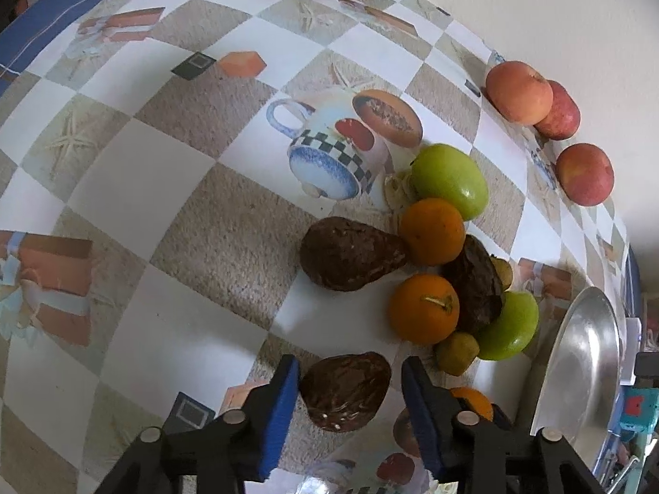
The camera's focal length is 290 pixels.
from the camera's view, the wrinkled dark-brown fruit near x=344, y=254 is, relative to the dark wrinkled fruit near x=473, y=276, on the left.
Seen from the camera, the offset of the orange near x=423, y=310 from the wrinkled dark-brown fruit near x=344, y=254 is 0.035m to the right, 0.023m down and 0.014m forward.
